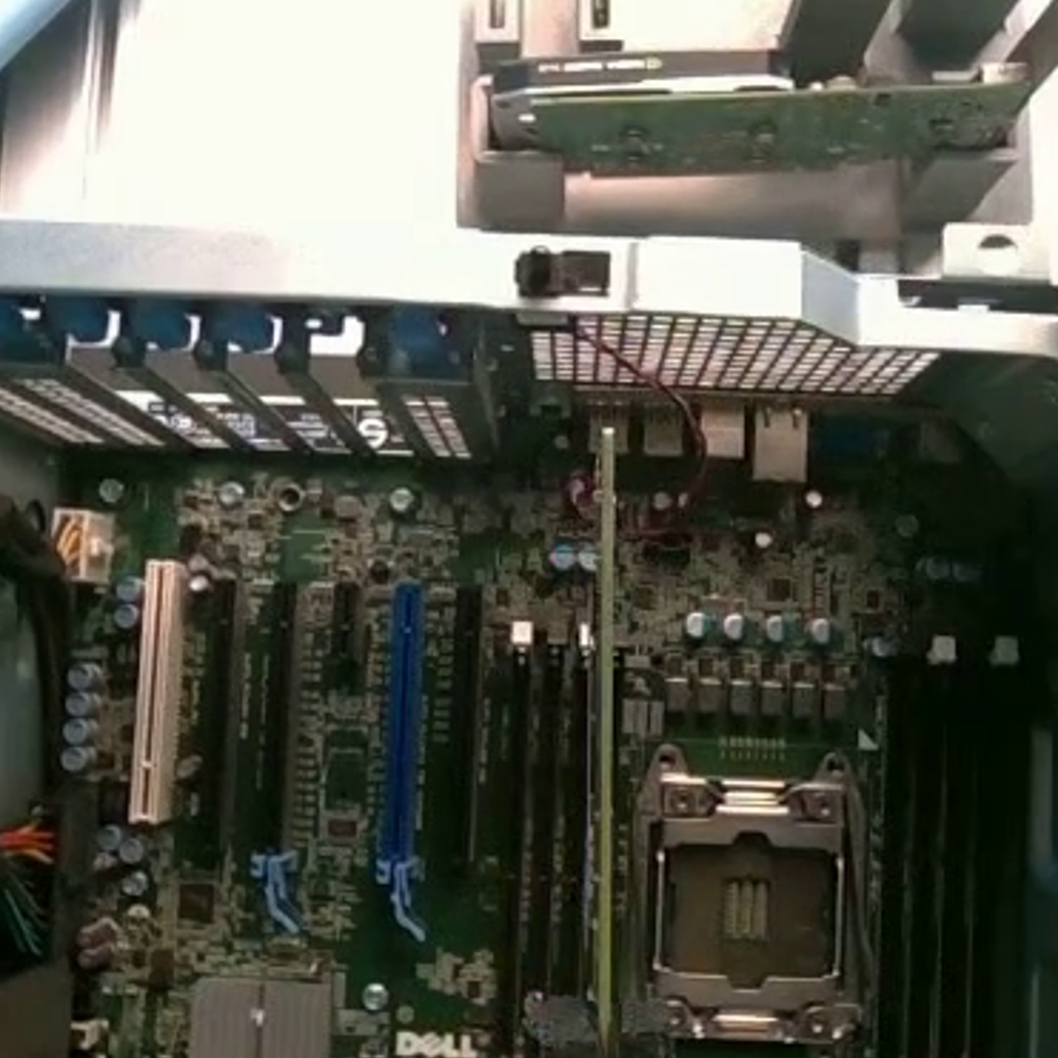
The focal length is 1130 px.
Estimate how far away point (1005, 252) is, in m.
0.25
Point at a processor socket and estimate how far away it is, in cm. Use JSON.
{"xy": [757, 859], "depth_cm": 36.8}
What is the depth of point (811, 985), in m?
0.36
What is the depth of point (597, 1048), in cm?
12.4
